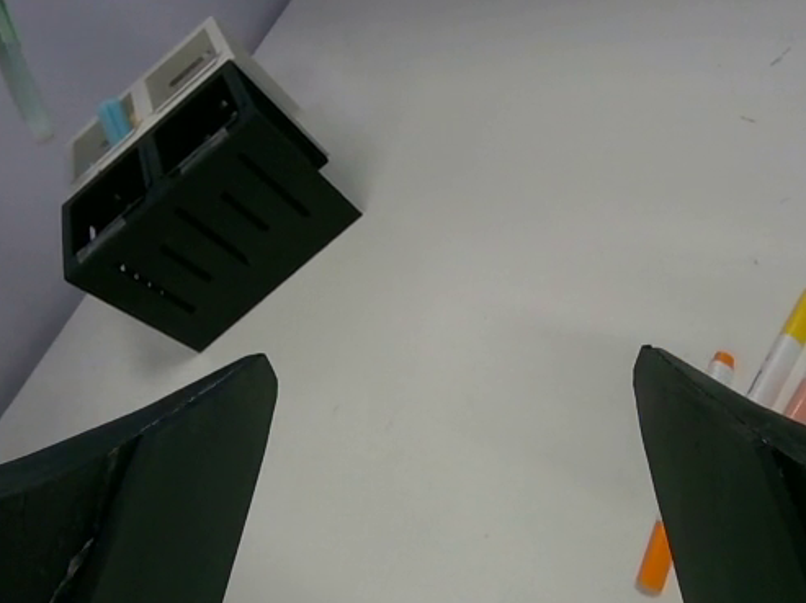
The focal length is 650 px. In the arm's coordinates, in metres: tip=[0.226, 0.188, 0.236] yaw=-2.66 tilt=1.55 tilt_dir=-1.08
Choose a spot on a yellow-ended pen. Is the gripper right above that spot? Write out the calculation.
Yellow-ended pen: pixel (790, 342)
Where the gripper would land: (681, 573)
Error right in the picture ~ 0.076 m
Error up in the picture ~ 0.094 m
Picture right, in the arm's axes = (cos(yaw), sin(yaw)) = (cos(-2.66), sin(-2.66)) = (-0.886, -0.463)
Picture up, in the arm's axes = (-sin(yaw), cos(yaw)) = (0.463, -0.886)
Move = error right * picture right + error up * picture up = 0.076 * (-0.886, -0.463) + 0.094 * (0.463, -0.886) = (-0.024, -0.118) m
Goal = tip + move = (0.226, 0.188) + (-0.024, -0.118) = (0.202, 0.070) m
Length of the move = sqrt((-0.024)**2 + (-0.118)**2) = 0.120 m
Lined up (within 0.02 m)? 0.120 >= 0.02, so no
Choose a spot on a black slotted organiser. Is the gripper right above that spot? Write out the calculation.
Black slotted organiser: pixel (205, 216)
Where the gripper would land: (681, 573)
Error right in the picture ~ -0.274 m
Error up in the picture ~ 0.259 m
Picture right, in the arm's axes = (cos(yaw), sin(yaw)) = (cos(-2.66), sin(-2.66)) = (-0.886, -0.463)
Picture up, in the arm's axes = (-sin(yaw), cos(yaw)) = (0.463, -0.886)
Move = error right * picture right + error up * picture up = -0.274 * (-0.886, -0.463) + 0.259 * (0.463, -0.886) = (0.363, -0.103) m
Goal = tip + move = (0.226, 0.188) + (0.363, -0.103) = (0.589, 0.085) m
Length of the move = sqrt(0.363**2 + (-0.103)**2) = 0.377 m
Lined up (within 0.02 m)? 0.377 >= 0.02, so no
